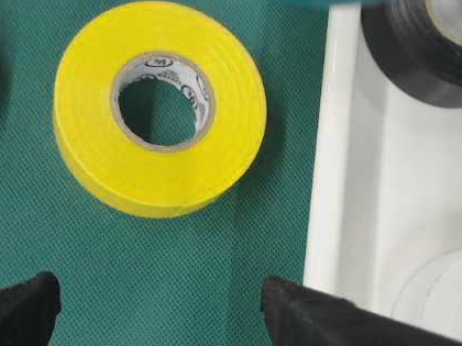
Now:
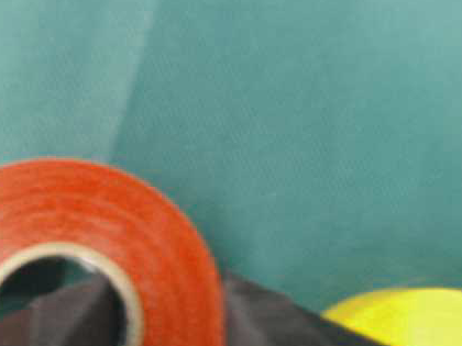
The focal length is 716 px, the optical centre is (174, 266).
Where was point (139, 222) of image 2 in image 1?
out of view
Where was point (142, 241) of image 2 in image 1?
out of view
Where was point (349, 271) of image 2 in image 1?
[75, 23]
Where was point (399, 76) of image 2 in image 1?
out of view
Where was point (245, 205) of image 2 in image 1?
out of view
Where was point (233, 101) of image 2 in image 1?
out of view
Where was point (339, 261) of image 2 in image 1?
[67, 17]
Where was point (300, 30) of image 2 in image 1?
out of view
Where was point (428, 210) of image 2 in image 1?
out of view
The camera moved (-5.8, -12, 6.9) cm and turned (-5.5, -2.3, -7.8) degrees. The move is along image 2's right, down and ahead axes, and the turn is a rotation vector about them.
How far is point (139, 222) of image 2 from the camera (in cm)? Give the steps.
Same point in image 1: out of view, so can't triangulate
Estimated depth ≈ 15.7 cm
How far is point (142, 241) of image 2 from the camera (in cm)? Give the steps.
Same point in image 1: out of view, so can't triangulate
Estimated depth ≈ 15.7 cm
